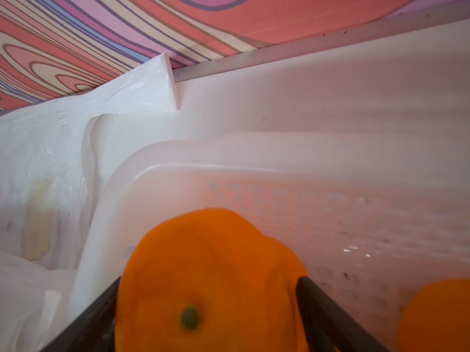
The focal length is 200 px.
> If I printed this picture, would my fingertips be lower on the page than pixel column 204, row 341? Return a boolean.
false
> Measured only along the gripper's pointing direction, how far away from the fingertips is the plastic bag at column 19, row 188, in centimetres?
approximately 19.4 cm
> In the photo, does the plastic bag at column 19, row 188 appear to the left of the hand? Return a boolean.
true
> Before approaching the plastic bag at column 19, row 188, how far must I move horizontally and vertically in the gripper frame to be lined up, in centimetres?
29.5 cm left and 6.2 cm down
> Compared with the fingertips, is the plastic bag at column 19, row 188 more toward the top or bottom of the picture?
top
